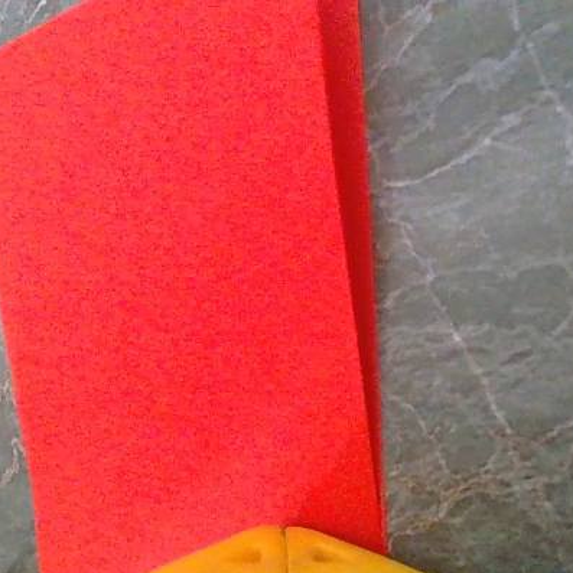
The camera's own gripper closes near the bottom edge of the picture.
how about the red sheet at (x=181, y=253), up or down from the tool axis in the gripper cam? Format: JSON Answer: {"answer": "up"}
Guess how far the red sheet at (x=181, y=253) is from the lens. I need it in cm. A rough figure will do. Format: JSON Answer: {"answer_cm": 8}
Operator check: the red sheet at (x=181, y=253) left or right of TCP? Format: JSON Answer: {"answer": "left"}
